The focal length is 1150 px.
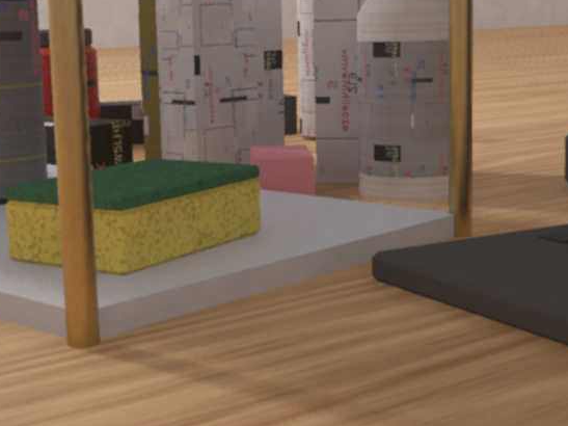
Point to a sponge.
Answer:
(141, 213)

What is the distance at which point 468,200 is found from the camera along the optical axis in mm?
598

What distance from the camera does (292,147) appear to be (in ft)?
2.517

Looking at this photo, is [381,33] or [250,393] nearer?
[250,393]

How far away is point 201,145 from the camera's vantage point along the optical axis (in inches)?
31.20

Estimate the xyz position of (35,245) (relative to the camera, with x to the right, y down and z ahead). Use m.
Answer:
(-0.109, 0.014, 0.499)

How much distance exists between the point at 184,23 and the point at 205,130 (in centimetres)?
7.5

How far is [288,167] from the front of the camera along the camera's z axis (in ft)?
2.356

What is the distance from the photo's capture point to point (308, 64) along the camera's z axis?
103.3 cm

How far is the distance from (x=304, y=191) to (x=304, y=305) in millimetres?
257

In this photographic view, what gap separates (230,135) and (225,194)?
0.281 metres

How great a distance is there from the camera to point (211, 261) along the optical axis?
1.647 ft

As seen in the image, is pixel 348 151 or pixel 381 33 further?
pixel 348 151

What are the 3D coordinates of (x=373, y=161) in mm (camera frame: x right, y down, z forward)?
(56, -32, 719)

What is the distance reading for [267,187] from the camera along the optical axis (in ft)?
2.361

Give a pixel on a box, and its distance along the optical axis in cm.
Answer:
[285,168], 71.8 cm

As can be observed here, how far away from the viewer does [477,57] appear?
256.1 cm

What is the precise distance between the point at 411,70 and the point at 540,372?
0.346 metres
